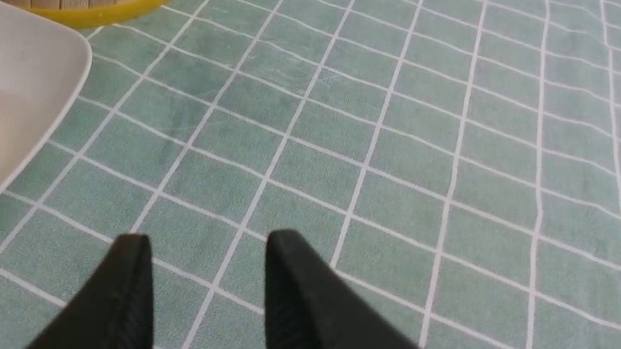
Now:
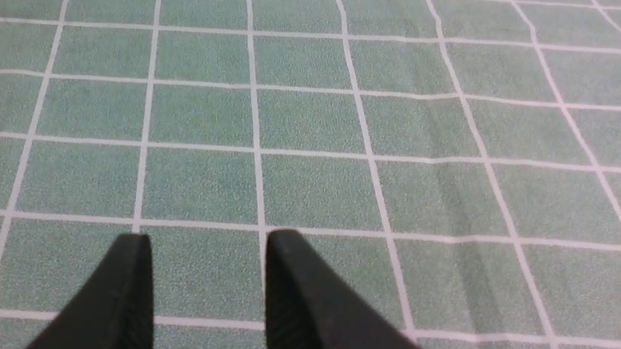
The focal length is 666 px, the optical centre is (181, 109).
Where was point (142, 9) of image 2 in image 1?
[357, 146]
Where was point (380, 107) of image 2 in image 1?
[549, 314]
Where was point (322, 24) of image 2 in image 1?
[517, 216]
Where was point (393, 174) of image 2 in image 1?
out of view
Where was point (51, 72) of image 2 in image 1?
[269, 177]
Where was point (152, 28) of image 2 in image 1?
[362, 166]
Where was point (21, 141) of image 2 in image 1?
[234, 229]
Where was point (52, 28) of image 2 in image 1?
[278, 138]
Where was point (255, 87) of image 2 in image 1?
[440, 253]
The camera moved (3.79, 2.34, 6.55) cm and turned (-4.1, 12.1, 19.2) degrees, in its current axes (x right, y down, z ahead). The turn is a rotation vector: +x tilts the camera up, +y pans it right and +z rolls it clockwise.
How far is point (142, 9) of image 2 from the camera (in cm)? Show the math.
In image 1: (357, 146)
Lens distortion: small
Corrected for the turn = (357, 146) rotated by (4.1, -12.1, -19.2) degrees = (209, 63)
Shift in x = 209 - 142 = 67 px
Pixels from centre = 209 - 181 = 28 px
Depth = (focal length * move right - pixels from centre * move ahead) / shift = (666 * 3.79 - 28 * 6.55) / 67 = (2524.14 - 183.4) / 67 = 2340.74 / 67 = 34.9 cm
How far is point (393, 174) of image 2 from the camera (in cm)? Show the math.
In image 1: out of view, so can't triangulate
Estimated depth ≈ 27.6 cm
